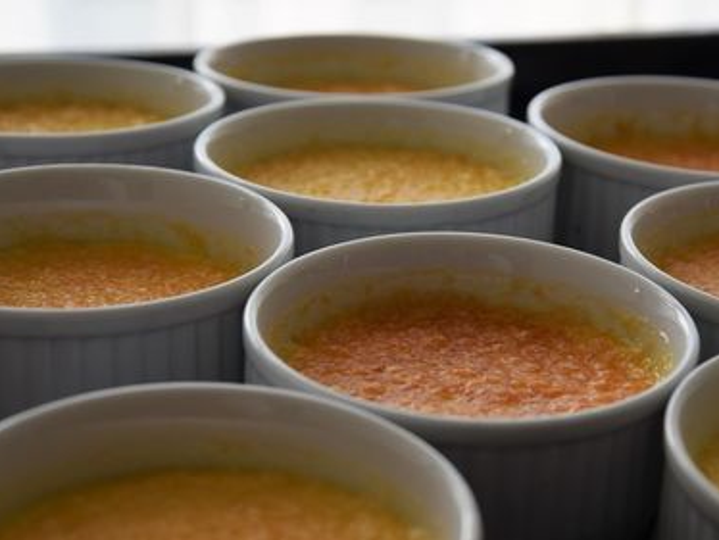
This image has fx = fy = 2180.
Question: please estimate depth for the white ceramic ramekin located at column 391, row 129
Use cm. Tell me briefly.
Answer: Roughly 55.9 cm.

Question: Okay, and how long is the white ceramic ramekin located at column 391, row 129? Use cm. Answer in a sentence.
Answer: It's 8.9 cm long.

